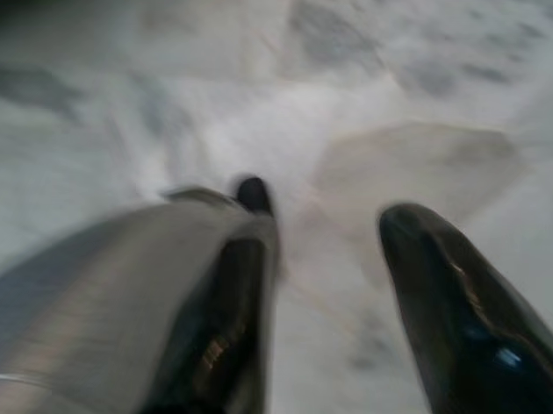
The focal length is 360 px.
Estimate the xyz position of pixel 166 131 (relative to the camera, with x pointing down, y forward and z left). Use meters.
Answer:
(-0.138, 0.633, 0.200)

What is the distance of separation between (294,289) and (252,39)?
456mm

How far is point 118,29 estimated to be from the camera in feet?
2.423

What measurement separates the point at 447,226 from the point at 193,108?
612 millimetres

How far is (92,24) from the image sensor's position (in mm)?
779

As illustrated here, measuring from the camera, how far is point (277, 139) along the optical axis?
24.69 inches

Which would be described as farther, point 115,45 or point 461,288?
point 115,45

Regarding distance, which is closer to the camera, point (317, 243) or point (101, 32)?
point (317, 243)

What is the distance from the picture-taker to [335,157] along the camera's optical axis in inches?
24.65

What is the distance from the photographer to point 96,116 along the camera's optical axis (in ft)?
2.183

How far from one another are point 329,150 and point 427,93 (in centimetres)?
20.0

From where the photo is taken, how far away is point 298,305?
2.096 ft

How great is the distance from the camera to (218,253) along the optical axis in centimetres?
8.0

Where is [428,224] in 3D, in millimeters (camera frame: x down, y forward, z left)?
(4, 78, -34)

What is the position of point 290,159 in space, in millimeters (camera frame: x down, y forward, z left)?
(-86, 627, -24)

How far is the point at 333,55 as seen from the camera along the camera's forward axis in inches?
24.64

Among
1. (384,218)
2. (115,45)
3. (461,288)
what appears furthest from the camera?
(115,45)

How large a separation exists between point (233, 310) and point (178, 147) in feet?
1.999

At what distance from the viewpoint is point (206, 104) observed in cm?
63.0

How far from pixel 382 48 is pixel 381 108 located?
10.8 centimetres

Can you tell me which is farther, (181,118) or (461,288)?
(181,118)

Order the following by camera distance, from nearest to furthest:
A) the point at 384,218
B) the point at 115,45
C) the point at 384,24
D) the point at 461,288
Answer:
the point at 461,288
the point at 384,218
the point at 384,24
the point at 115,45

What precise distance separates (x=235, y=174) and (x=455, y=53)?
1.461 ft
